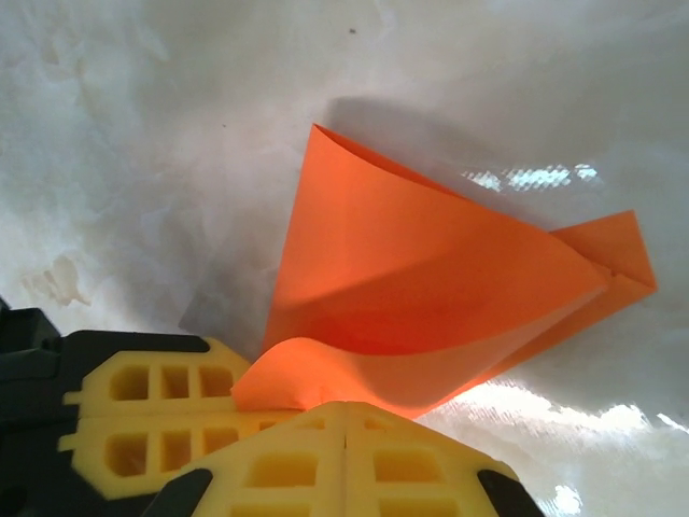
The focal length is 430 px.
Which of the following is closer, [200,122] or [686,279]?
[686,279]

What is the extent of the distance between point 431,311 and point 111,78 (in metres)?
0.14

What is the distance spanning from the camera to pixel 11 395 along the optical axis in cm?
10.3

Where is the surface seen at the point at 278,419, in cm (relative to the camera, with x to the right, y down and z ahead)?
(-1.9, 4.4, 11.8)

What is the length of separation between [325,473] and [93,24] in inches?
6.74

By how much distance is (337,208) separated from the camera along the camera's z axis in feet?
0.35

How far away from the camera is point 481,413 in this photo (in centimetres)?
10.7

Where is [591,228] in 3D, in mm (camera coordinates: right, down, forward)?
(49, -7, 83)

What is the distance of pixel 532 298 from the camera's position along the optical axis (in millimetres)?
85

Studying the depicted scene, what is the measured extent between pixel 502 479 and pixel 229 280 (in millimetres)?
110

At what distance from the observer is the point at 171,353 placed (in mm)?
126

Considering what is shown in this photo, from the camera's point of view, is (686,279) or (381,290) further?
(381,290)

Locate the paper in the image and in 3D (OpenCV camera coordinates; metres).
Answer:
[431, 270], at (0.020, 0.002, 0.097)

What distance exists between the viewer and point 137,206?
0.543 ft

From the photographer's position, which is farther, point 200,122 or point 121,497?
point 200,122

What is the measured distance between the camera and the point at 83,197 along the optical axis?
18.6cm

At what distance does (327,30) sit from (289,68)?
15 mm

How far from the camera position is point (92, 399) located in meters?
0.11
